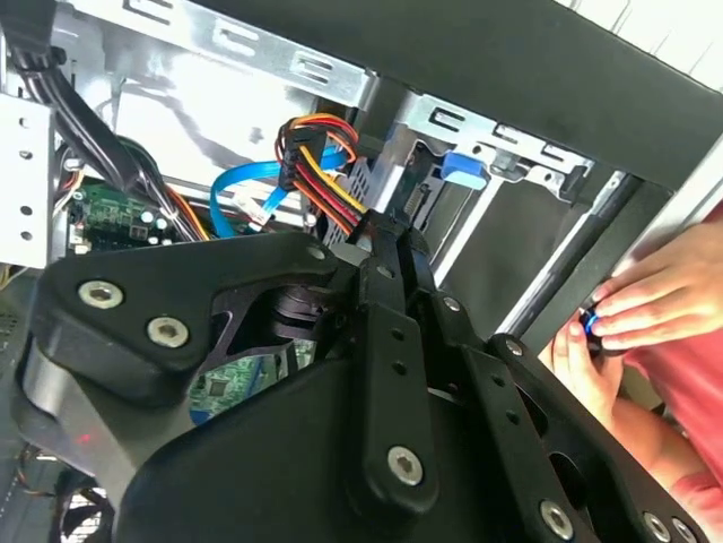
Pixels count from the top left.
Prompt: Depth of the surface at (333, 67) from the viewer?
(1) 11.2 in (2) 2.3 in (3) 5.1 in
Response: (3) 5.1 in

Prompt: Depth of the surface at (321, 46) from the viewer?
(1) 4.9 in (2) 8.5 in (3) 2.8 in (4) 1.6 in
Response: (1) 4.9 in

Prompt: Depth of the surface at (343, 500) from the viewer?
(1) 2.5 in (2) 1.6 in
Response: (1) 2.5 in

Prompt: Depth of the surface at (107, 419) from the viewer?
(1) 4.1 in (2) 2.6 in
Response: (2) 2.6 in

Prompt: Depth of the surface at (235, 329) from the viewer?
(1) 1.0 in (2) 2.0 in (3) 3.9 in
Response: (3) 3.9 in

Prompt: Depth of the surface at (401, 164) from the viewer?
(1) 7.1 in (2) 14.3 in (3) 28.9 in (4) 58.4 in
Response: (1) 7.1 in

